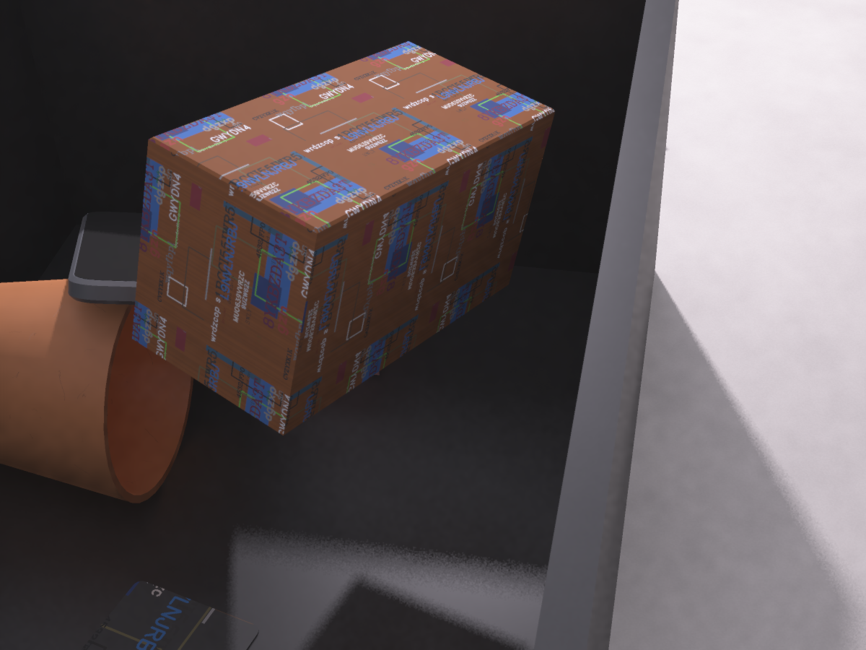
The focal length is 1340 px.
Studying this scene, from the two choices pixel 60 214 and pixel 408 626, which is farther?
pixel 60 214

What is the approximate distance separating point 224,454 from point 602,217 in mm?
202

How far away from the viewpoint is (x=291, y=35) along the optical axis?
581 mm

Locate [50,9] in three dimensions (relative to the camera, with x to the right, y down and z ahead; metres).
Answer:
(-0.170, -0.141, 0.597)

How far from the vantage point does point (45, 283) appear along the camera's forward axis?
51.1 cm

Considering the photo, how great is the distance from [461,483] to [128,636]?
140 mm

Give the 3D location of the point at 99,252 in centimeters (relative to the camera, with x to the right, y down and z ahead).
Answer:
(-12.4, -2.7, 49.9)

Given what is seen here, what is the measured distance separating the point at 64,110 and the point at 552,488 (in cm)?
29.5

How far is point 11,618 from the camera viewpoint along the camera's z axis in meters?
0.489

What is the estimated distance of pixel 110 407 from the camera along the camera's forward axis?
0.555 m

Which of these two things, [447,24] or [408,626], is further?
[447,24]

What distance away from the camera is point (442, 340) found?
0.599 m

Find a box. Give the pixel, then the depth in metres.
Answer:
(332,227), 0.365 metres

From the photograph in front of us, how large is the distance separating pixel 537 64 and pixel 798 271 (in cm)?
16.7

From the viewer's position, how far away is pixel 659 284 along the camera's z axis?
628 mm

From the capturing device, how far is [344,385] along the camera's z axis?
419 mm

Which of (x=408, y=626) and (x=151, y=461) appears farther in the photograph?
(x=151, y=461)

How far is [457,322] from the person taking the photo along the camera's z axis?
608mm
